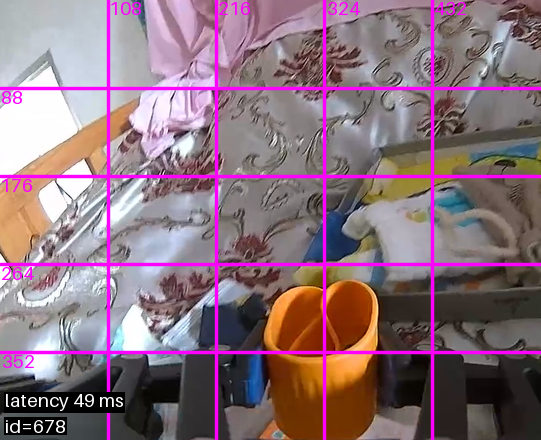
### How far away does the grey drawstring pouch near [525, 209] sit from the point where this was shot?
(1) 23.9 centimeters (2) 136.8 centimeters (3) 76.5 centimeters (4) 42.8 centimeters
1

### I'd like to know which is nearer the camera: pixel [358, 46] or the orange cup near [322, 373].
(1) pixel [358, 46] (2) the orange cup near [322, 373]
2

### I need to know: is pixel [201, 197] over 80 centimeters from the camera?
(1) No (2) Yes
1

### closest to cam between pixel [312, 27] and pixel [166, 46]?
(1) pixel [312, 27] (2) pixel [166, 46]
1

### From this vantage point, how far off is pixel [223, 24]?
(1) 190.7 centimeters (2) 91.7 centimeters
2

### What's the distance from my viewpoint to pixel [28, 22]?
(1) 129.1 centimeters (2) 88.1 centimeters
1

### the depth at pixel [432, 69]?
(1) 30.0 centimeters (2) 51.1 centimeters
2

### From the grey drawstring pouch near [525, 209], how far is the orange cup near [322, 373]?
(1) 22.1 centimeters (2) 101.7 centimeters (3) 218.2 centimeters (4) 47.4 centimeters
1

